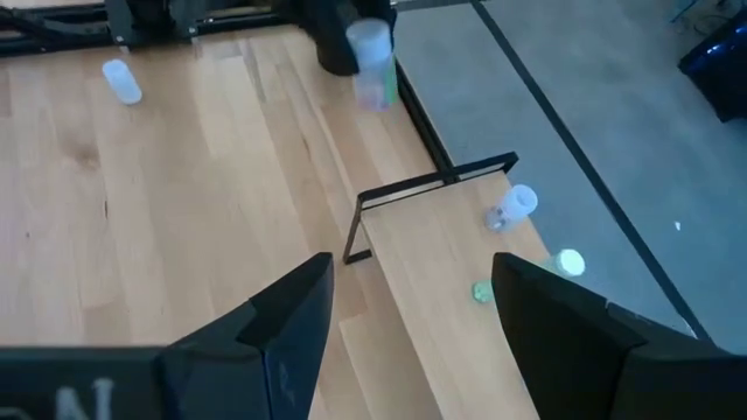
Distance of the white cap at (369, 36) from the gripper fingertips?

203 mm.

